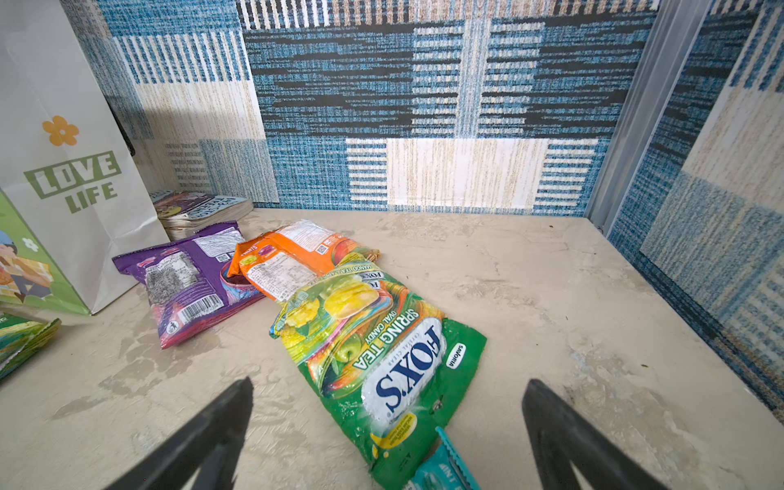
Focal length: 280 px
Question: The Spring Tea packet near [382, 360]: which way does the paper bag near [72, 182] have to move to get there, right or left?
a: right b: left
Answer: a

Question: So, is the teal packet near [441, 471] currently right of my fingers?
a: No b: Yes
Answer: b

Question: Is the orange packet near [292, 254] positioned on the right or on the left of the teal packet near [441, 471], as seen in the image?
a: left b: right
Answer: a

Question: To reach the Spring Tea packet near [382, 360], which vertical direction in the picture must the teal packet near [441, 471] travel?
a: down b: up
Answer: b

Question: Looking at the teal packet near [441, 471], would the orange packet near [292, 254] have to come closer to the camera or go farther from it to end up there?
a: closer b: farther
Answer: a

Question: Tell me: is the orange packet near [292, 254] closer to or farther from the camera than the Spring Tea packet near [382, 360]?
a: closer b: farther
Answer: b

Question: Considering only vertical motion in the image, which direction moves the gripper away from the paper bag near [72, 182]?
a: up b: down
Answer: b

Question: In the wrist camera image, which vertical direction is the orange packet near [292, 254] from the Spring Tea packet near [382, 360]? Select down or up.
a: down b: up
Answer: b

